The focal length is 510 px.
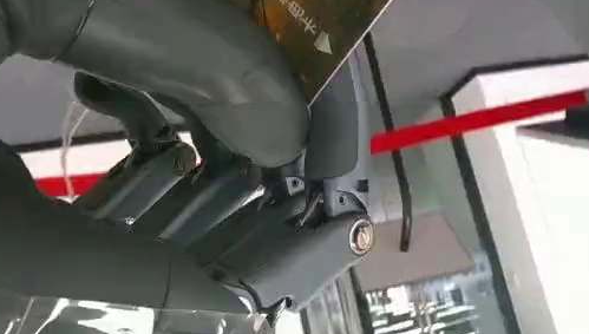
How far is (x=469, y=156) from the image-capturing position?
11.740ft

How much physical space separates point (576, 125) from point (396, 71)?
212.4 centimetres

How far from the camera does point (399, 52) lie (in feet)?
9.231

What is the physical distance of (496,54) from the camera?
10.267 feet

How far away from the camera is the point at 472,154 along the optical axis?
3.526m

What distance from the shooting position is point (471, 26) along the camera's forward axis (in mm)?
2685

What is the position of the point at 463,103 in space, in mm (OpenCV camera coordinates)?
(1199, -453, 3531)

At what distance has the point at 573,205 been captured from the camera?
3177mm

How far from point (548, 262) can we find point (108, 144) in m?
2.734

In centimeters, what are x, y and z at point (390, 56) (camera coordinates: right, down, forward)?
(54.3, -62.9, 283.6)

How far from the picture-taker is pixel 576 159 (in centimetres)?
326.5

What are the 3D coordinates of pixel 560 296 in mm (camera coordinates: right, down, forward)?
(1605, 787, 2997)

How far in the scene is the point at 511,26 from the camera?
2.768 meters

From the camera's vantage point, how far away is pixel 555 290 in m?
3.000
